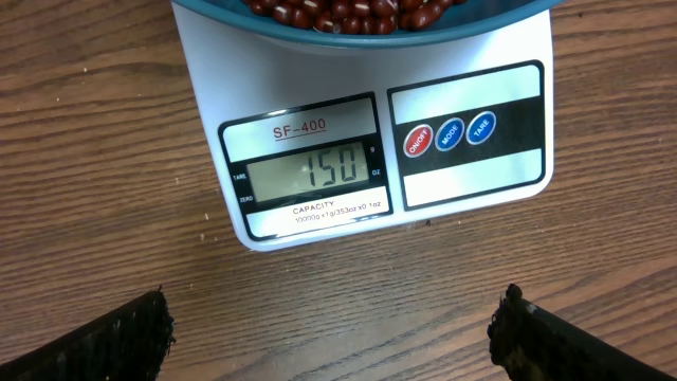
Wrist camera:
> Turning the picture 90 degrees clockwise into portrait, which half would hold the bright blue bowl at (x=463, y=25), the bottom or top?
bottom
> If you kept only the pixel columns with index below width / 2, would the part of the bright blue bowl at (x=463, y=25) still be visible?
no
